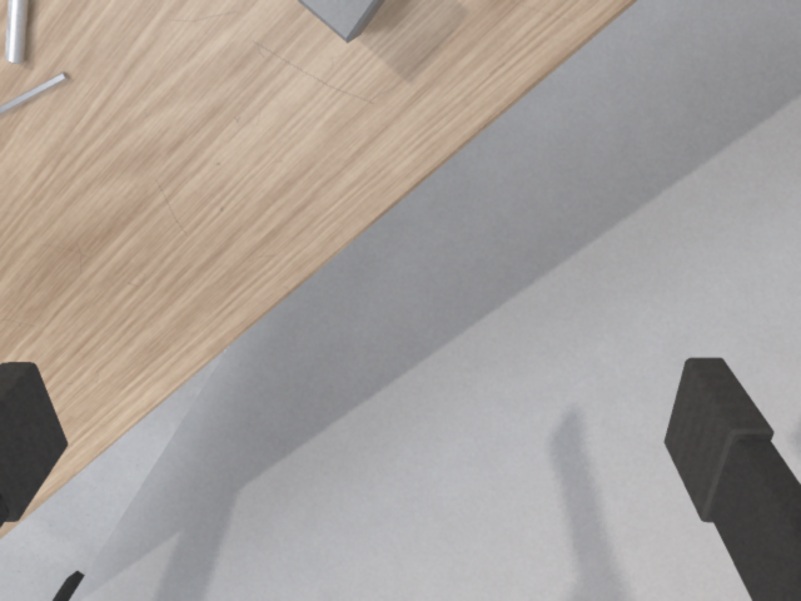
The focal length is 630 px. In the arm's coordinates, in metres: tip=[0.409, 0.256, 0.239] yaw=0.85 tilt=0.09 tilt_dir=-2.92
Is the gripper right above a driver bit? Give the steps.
Driver bit: at (34, 92)
Where the gripper would land: (425, 140)
Offset right in the image ~ -0.167 m
Offset up in the image ~ 0.021 m
Image right, in the arm's axes = (cos(yaw), sin(yaw)) = (cos(0.85), sin(0.85)) = (0.660, 0.751)
Image up, in the arm's axes = (-sin(yaw), cos(yaw)) = (-0.751, 0.660)
Move = offset right * image right + offset up * image up = -0.167 * (0.660, 0.751) + 0.021 * (-0.751, 0.660) = (-0.126, -0.112) m
Target = tip + move = (0.409, 0.256) + (-0.126, -0.112) = (0.283, 0.144) m
Distance to move = sqrt((-0.126)**2 + (-0.112)**2) = 0.169 m
Lined up (within 0.02 m)? 0.169 >= 0.02, so no
